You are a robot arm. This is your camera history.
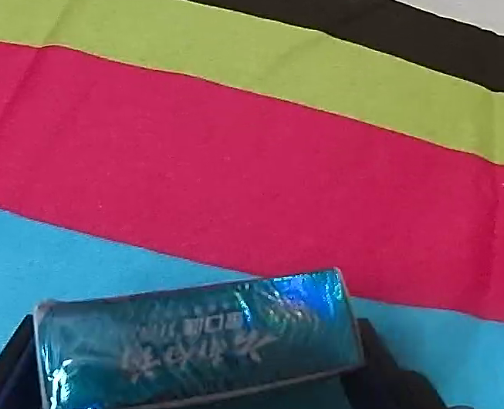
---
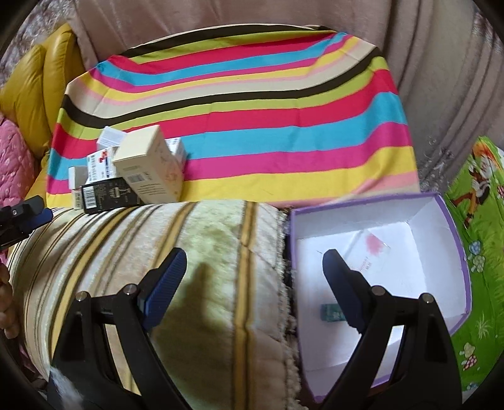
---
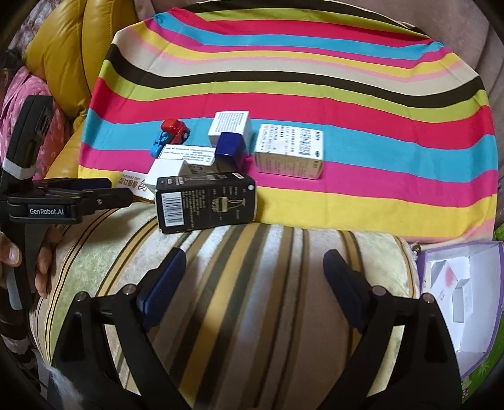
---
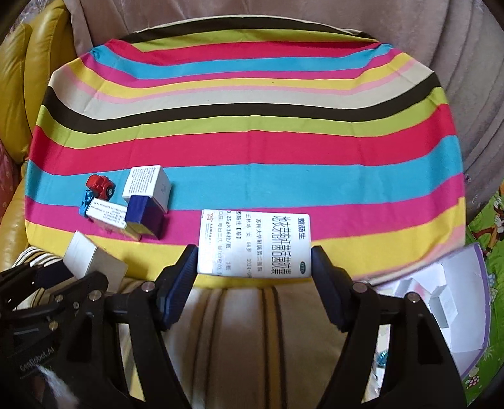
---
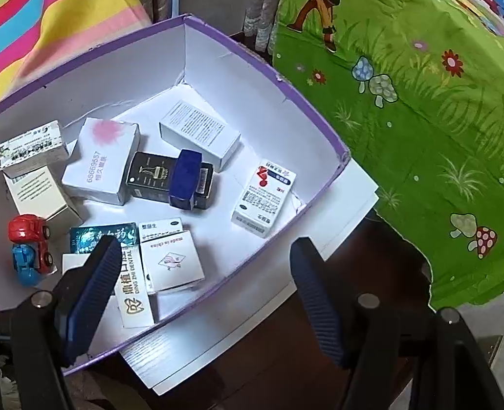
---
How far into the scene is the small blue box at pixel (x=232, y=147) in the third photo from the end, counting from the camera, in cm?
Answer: Roughly 17.4 centimeters.
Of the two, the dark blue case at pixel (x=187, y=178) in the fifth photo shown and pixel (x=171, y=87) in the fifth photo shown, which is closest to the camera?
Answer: The dark blue case at pixel (x=187, y=178) in the fifth photo shown.
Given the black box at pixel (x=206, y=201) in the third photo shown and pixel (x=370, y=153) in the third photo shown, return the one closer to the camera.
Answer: The black box at pixel (x=206, y=201) in the third photo shown.
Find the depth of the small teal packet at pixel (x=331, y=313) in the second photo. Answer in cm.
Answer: Roughly 23.2 centimeters.
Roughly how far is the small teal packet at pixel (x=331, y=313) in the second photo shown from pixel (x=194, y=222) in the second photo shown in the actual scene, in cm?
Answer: Roughly 23.1 centimeters.
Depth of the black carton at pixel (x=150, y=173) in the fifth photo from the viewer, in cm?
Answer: Roughly 27.6 centimeters.
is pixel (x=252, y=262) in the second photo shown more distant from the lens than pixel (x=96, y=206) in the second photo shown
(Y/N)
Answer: N.
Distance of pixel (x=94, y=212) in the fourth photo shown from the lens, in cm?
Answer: Roughly 16.9 centimeters.
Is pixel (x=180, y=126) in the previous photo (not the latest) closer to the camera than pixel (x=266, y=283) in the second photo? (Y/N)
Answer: N.
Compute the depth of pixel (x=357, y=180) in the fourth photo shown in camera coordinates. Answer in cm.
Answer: Roughly 23.3 centimeters.
